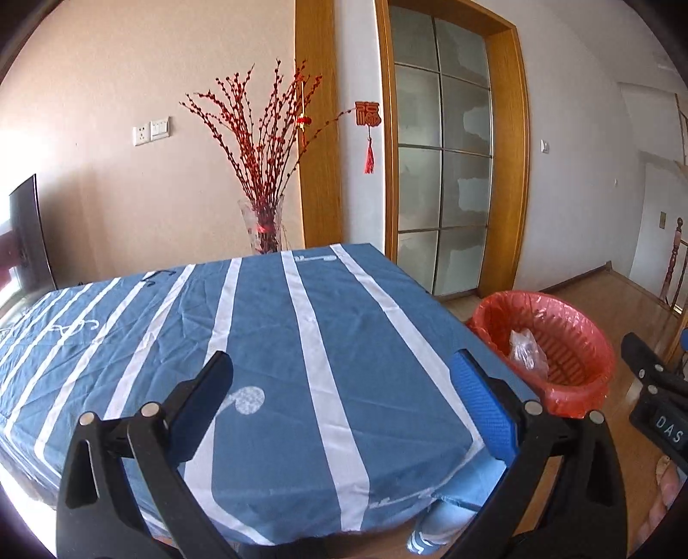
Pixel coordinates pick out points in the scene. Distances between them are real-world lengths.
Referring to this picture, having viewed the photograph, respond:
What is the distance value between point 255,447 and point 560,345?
57.2 cm

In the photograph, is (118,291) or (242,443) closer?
(242,443)

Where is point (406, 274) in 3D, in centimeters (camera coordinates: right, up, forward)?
(12.9, 1.3, 52.4)

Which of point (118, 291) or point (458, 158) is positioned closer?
point (118, 291)

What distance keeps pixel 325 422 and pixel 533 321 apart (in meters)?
0.478

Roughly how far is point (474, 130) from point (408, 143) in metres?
0.546

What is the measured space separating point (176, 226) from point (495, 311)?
1.105m

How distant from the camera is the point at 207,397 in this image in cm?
8.4

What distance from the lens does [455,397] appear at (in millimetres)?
242

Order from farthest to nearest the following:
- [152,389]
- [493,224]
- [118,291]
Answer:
[493,224] → [118,291] → [152,389]

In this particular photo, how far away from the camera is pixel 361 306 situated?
1.375 feet

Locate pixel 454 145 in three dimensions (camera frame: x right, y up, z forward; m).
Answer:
(0.693, 0.840, 1.374)

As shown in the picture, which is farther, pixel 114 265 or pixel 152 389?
pixel 114 265

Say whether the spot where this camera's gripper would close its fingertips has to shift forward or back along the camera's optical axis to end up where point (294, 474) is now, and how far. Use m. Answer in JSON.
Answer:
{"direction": "forward", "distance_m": 0.043}

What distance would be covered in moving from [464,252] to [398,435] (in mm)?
1757

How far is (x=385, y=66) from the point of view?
0.830 m

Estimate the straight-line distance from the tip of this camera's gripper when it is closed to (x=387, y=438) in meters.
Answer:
0.138

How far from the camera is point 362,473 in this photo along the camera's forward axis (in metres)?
0.175

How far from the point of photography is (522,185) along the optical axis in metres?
1.282

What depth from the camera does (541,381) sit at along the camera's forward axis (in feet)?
0.808

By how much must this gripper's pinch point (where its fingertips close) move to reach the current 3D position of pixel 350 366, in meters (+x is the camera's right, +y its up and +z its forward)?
(0.010, -0.064, 0.166)

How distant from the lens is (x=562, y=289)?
186.5 cm

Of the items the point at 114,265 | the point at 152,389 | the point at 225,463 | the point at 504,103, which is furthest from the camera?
the point at 504,103

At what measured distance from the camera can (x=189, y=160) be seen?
0.818m

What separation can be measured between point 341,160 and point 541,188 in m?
1.418

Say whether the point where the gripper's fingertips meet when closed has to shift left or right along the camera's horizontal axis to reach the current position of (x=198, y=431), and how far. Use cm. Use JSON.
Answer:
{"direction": "left", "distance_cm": 5.1}

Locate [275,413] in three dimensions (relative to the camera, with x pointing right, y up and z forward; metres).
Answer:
(-0.066, -0.131, 0.233)
